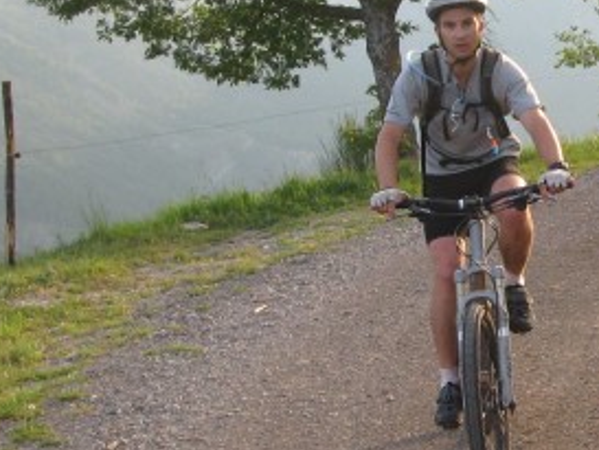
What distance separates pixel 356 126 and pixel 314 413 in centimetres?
1373

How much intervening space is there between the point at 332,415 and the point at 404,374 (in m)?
0.88

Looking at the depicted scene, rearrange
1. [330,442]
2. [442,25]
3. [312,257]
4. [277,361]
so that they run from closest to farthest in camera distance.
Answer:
[442,25] → [330,442] → [277,361] → [312,257]

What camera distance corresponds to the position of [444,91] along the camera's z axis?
20.7 ft

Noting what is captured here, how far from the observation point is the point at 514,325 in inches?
258

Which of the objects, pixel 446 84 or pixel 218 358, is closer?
pixel 446 84

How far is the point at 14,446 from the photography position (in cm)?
793

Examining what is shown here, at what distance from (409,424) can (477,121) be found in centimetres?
203

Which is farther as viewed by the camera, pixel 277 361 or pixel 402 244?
pixel 402 244

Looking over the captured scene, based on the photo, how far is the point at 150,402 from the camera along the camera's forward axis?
8598 mm

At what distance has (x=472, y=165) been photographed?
21.1ft

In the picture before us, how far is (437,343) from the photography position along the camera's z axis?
22.0 feet

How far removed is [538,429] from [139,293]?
596 cm

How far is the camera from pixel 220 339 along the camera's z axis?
1015 centimetres

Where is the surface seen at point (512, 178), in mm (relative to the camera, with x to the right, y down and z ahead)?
(1061, -230, 6290)

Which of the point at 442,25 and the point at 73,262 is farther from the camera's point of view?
the point at 73,262

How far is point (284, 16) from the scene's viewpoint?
24586 mm

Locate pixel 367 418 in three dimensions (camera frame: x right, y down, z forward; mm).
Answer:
(411, 1156, 7666)

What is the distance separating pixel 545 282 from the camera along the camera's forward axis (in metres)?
10.7

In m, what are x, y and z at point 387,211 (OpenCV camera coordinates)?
(0.42, -0.06, 6.12)

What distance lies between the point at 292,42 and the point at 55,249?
1002cm

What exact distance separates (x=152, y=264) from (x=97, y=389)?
4.80 meters

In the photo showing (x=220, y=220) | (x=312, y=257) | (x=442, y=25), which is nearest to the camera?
(x=442, y=25)
